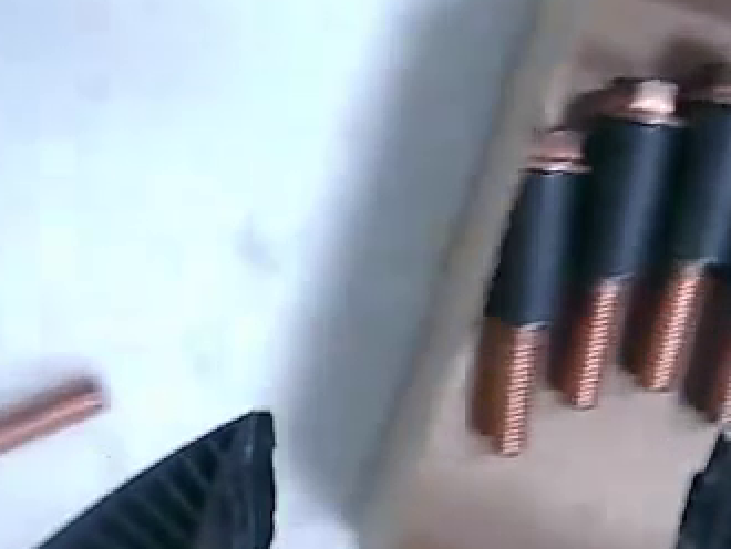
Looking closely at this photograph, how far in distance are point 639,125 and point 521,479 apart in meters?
0.083

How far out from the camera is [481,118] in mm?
220

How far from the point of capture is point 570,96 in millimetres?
219

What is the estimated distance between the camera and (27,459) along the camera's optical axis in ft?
0.732

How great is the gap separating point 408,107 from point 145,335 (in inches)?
3.04

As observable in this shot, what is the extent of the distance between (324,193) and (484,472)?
0.073 metres

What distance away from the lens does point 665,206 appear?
213mm

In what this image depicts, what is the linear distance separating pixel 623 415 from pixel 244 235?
95 millimetres

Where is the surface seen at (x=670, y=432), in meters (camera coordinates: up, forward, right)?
(-0.036, 0.229, 0.069)

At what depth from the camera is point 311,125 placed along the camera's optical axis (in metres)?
0.219

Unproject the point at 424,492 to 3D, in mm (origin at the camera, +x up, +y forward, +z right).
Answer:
(-50, 227, 13)

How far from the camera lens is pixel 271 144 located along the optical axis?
0.718ft

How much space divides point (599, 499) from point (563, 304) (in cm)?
4.8

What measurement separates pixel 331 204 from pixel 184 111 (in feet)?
0.124

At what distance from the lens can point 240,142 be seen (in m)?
0.219

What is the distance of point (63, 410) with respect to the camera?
0.215 metres

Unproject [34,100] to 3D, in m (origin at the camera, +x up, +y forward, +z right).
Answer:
(0.038, 0.216, -0.072)

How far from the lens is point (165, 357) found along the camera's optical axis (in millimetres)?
222
